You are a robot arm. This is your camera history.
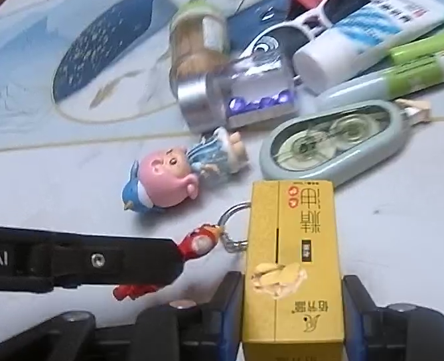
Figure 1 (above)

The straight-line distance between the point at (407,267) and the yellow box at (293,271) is ten centimetres.
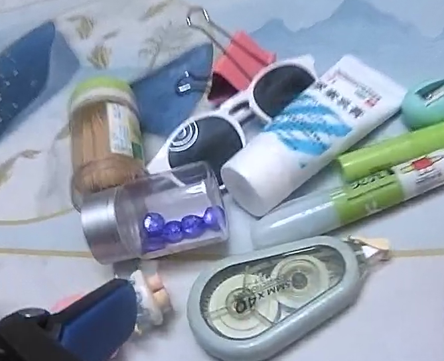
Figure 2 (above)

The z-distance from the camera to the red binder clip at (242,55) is thirty-two centimetres.
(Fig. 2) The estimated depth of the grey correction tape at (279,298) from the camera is twenty-two centimetres.
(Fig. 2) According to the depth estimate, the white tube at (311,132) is twenty-six centimetres from the camera.
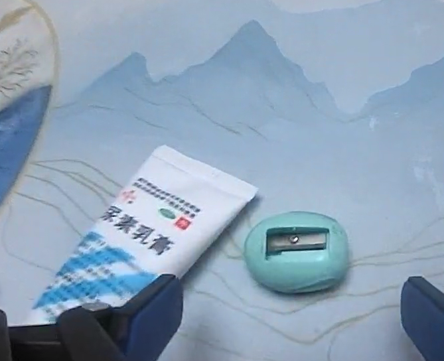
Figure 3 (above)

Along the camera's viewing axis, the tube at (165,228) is nineteen centimetres out.
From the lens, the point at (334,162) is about twenty-two centimetres away.
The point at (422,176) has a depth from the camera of twenty-one centimetres.
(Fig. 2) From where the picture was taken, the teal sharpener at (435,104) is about twenty-six centimetres away.
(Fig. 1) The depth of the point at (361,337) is ten centimetres.
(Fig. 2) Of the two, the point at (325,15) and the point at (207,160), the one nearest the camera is the point at (207,160).
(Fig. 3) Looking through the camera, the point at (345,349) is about eighteen centimetres away.
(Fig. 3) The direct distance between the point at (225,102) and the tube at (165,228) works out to eight centimetres.
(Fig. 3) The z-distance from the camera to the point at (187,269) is nineteen centimetres.
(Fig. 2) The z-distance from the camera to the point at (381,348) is twenty-one centimetres.
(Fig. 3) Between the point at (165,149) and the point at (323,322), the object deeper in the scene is the point at (165,149).
